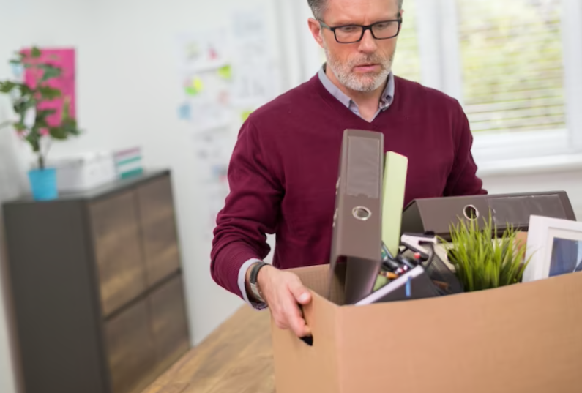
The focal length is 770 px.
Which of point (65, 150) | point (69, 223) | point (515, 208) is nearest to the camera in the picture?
point (515, 208)

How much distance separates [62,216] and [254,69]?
1281 millimetres

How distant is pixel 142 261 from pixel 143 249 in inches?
2.3

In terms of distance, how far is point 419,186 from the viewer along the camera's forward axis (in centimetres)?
164

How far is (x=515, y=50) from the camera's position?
371cm

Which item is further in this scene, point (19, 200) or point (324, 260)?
point (19, 200)

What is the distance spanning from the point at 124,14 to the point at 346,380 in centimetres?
357

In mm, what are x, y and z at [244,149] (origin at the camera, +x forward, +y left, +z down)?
(1642, 100, -100)

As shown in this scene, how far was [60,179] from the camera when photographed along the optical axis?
339cm

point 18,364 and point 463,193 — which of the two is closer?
point 463,193

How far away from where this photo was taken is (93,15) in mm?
4090

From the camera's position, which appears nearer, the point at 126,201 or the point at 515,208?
the point at 515,208

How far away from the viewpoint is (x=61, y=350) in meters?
3.31

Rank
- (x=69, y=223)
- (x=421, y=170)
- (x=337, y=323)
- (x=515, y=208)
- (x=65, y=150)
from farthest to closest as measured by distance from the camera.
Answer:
(x=65, y=150) → (x=69, y=223) → (x=421, y=170) → (x=515, y=208) → (x=337, y=323)

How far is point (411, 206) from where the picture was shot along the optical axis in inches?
48.3

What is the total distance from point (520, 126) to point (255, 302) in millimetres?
2793

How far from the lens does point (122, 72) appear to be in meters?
4.13

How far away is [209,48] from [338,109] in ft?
8.00

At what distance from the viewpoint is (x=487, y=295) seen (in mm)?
867

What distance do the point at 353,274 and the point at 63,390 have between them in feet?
8.86

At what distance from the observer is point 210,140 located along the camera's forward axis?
4035mm

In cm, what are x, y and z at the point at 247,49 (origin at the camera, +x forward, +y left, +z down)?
(394, 22, -75)

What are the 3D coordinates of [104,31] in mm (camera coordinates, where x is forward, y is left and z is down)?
(4117, 999, -882)
